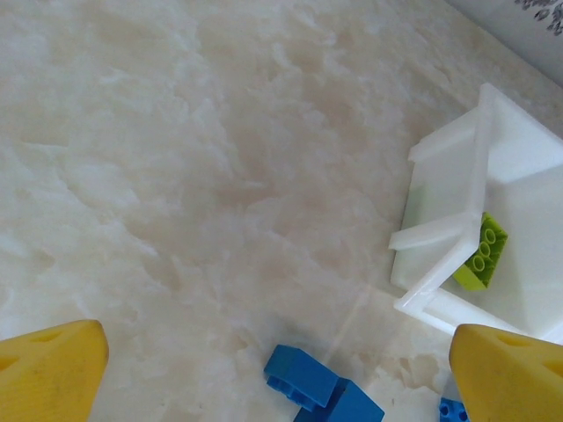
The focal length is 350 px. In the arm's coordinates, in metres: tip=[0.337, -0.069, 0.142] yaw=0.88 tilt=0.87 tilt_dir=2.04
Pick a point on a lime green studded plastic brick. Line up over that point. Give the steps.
Lime green studded plastic brick: at (473, 274)
Going straight down, the gripper lands at: (183, 332)
Offset right in the image ~ 0.222 m
Offset up in the image ~ 0.044 m
Image right, in the arm's axes = (cos(yaw), sin(yaw)) = (cos(0.88), sin(0.88)) = (0.637, 0.771)
Image up, in the arm's axes = (-sin(yaw), cos(yaw)) = (-0.771, 0.637)
Move = offset right * image right + offset up * image up = 0.222 * (0.637, 0.771) + 0.044 * (-0.771, 0.637) = (0.107, 0.199) m
Target = tip + move = (0.337, -0.069) + (0.107, 0.199) = (0.444, 0.130) m
Distance to move = sqrt(0.107**2 + 0.199**2) = 0.226 m
Lined up already (within 0.02 m)? 0.226 >= 0.02, so no
